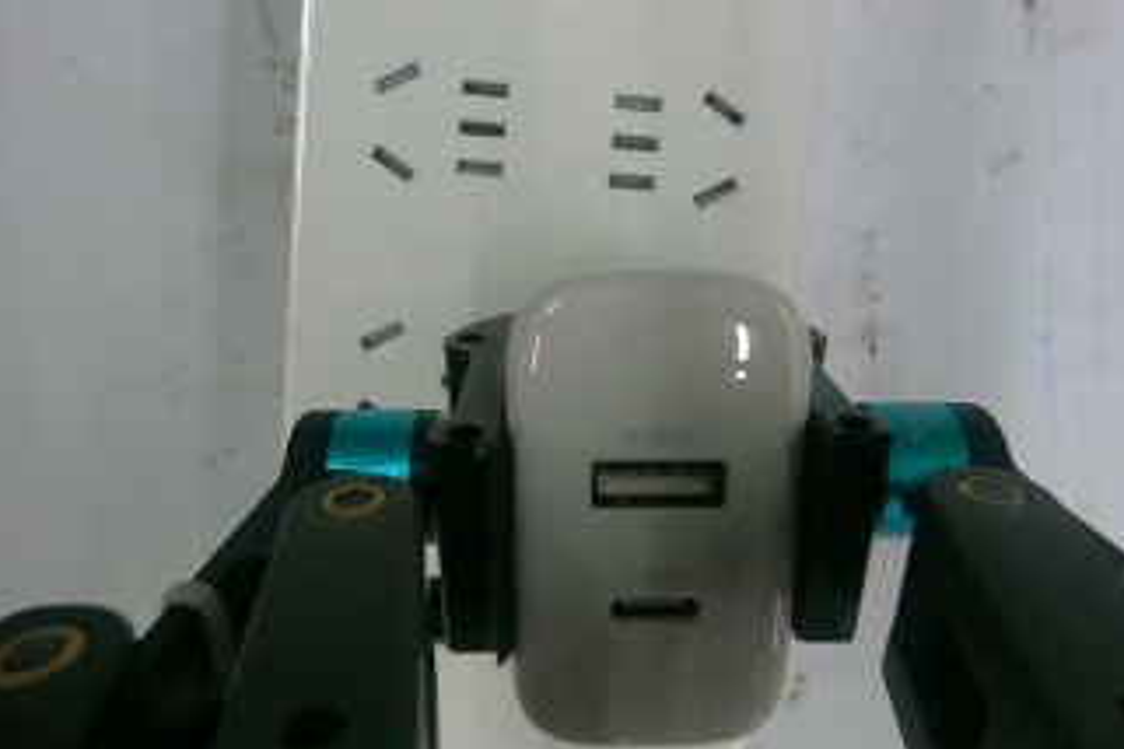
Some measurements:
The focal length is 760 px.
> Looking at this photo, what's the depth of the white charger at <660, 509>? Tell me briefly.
About 9.1 cm from the camera.
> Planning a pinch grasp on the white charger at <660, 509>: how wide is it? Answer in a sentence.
I'd estimate 3.3 cm.
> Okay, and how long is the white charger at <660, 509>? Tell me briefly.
Around 5.9 cm long.
